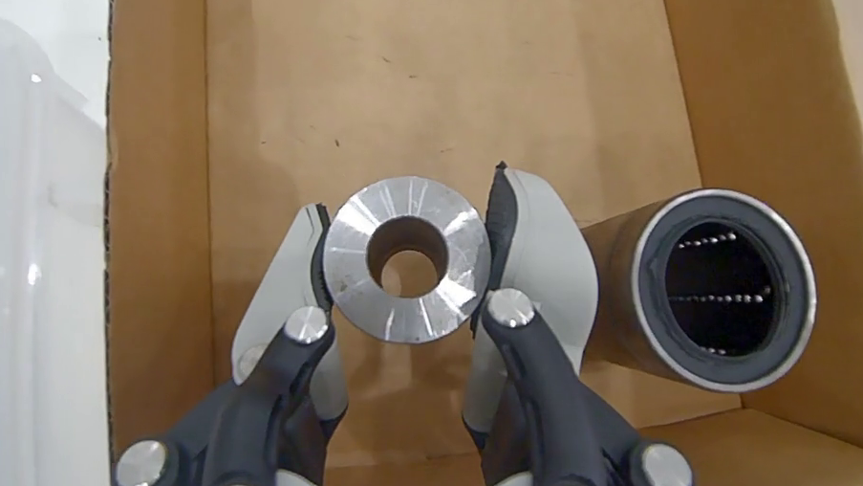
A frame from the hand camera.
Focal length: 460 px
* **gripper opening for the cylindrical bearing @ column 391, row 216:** 3.8 centimetres
